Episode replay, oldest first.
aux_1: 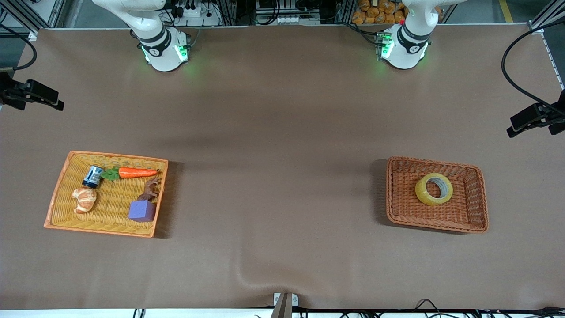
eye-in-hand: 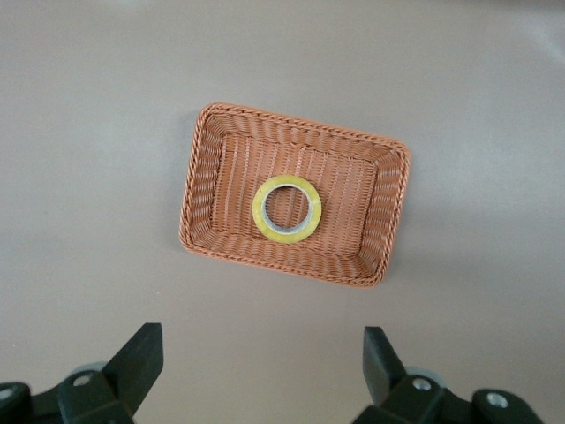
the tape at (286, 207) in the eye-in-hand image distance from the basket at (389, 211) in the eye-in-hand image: 6.9 inches
